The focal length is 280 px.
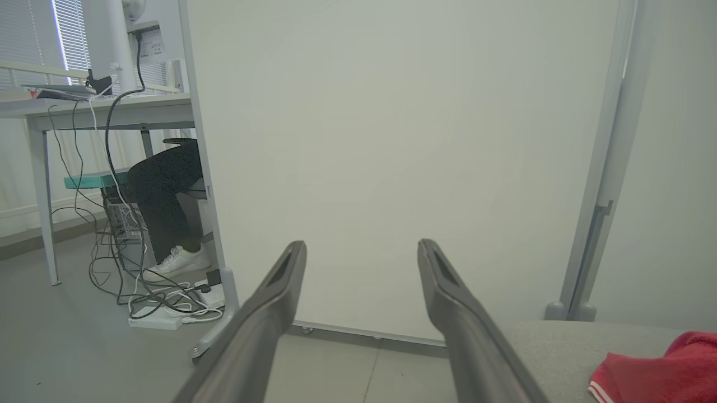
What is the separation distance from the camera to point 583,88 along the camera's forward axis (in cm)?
52.5

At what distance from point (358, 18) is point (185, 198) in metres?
1.183

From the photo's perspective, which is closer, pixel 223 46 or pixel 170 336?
pixel 223 46

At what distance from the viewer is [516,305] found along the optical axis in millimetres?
674

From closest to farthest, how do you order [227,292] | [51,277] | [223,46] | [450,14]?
[450,14], [223,46], [227,292], [51,277]

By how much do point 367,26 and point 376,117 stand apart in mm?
188

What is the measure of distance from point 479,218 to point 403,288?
0.875ft

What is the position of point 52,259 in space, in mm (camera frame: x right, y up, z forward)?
(-1397, -267, 1198)

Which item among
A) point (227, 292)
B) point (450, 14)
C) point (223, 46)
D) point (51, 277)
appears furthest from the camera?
point (51, 277)

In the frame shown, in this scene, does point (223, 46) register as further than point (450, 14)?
Yes

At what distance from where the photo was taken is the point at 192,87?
2.268ft

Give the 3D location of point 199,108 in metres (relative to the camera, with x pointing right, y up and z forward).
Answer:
(-0.410, 0.244, 0.713)

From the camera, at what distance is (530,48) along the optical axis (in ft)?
1.710

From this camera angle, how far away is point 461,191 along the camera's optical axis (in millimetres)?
629

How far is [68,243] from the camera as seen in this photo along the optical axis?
1.641 metres

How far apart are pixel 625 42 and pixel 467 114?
1.000ft

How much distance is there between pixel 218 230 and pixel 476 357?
2.787 feet

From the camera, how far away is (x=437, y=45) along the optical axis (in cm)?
55.6

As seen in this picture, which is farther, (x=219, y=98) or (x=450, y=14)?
(x=219, y=98)

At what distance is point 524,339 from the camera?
39.4 centimetres

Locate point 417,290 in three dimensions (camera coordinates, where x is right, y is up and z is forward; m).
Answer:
(0.159, -0.235, 0.721)

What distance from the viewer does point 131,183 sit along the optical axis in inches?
44.17

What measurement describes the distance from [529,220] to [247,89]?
0.731 metres
